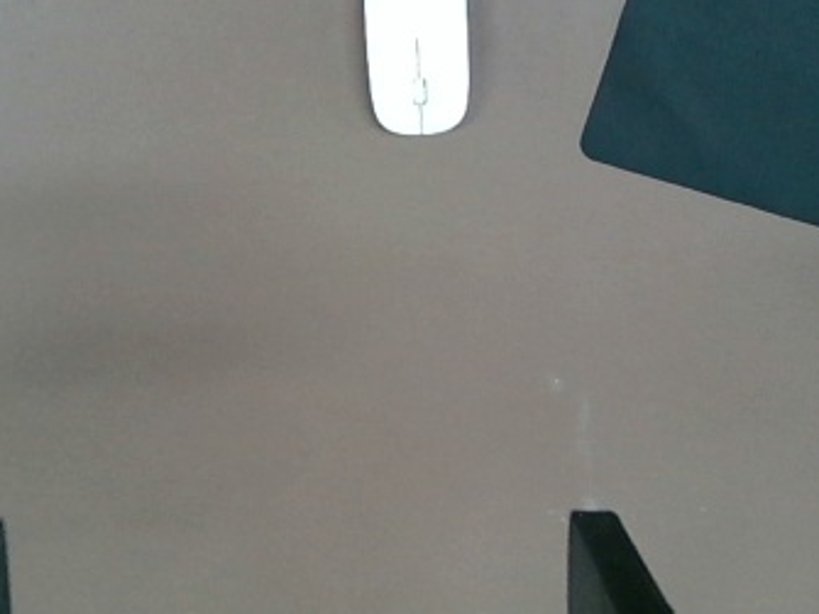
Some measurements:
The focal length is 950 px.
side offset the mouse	4.8 cm to the right
